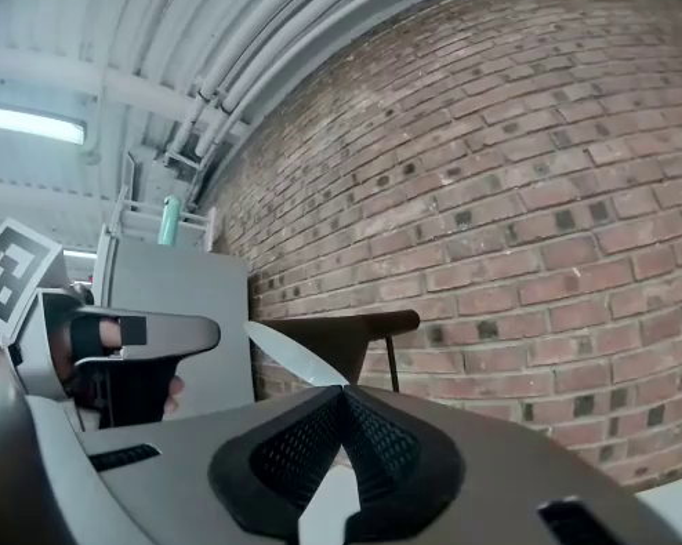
What's the camera depth reading for pixel <523, 344> (millimeters)? Number only.

297

What is the depth value of pixel <377, 141> (millimeters)? Number only.

571

What's the depth to pixel <316, 272> (millimeters)? Number only.

657

Distance, pixel <523, 344> to pixel <316, 272> (millimeters)? Number only.

565

In terms of depth, which comes first from the camera: pixel <327, 180> or pixel <276, 151>?

pixel <327, 180>

